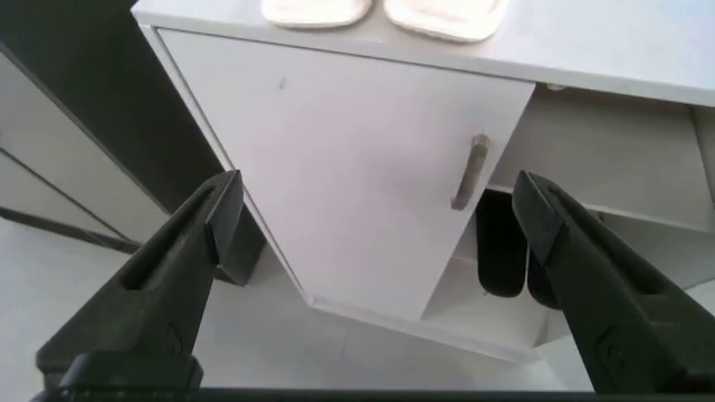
Q1. Depth reading at pixel column 570, row 377 in m? Roughly is fine.
A1. 0.83 meters, roughly.

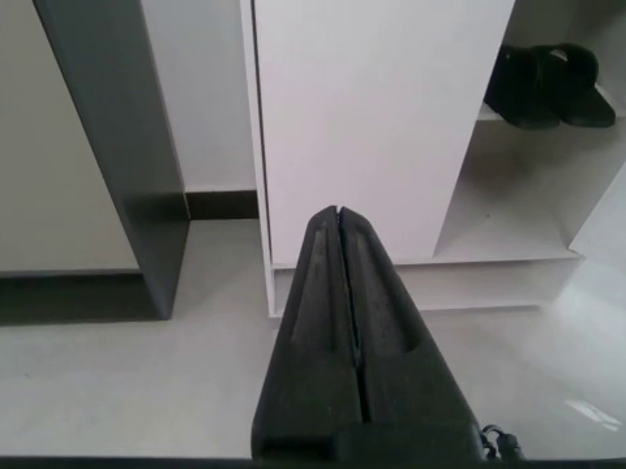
Q2. Depth reading at pixel column 118, row 147 in m? Roughly is fine.
A2. 0.51 meters, roughly.

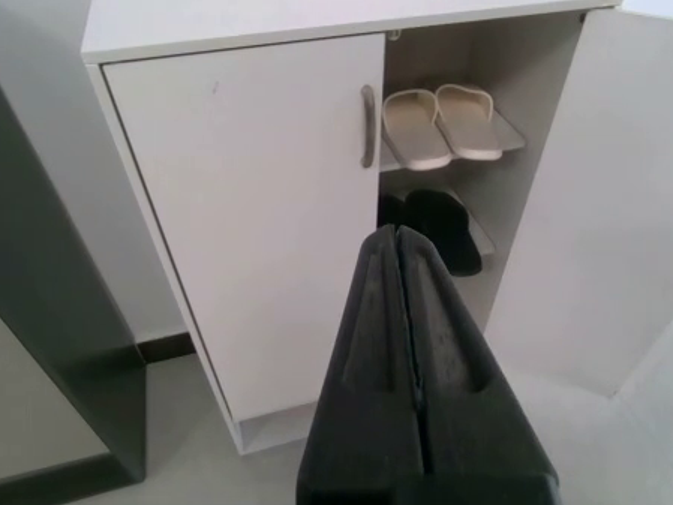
Q3. Depth reading at the white slippers at pixel column 453, row 126 in m? Roughly is fine.
A3. 0.64 meters, roughly.

